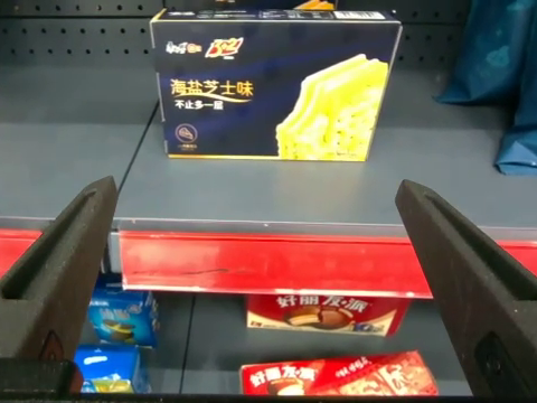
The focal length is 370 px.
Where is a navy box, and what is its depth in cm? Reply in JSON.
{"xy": [275, 95], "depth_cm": 28.1}
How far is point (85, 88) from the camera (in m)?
0.418
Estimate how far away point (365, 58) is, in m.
0.259
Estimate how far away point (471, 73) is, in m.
0.382
